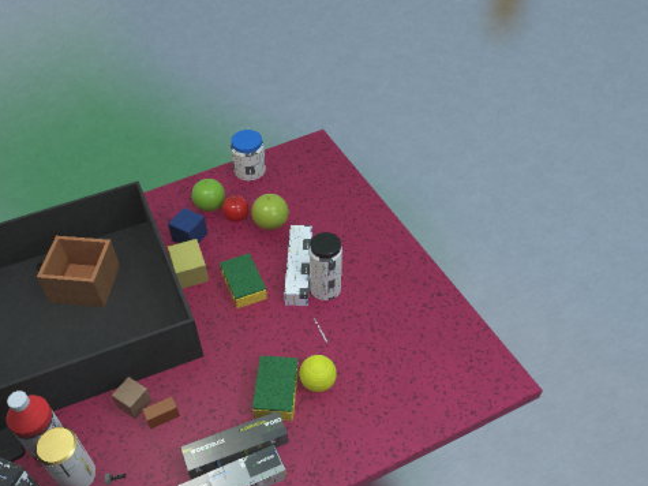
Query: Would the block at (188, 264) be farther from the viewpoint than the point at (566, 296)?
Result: No
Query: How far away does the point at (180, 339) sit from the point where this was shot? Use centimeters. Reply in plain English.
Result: 121 cm from the camera.
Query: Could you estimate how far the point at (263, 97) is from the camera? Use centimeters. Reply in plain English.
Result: Roughly 286 cm from the viewpoint.
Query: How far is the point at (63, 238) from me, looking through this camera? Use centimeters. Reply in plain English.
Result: 137 cm from the camera.
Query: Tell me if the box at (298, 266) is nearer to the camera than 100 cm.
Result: No
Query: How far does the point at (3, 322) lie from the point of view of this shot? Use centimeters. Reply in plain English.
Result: About 133 cm from the camera.
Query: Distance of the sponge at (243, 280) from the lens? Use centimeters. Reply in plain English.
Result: Looks like 136 cm.
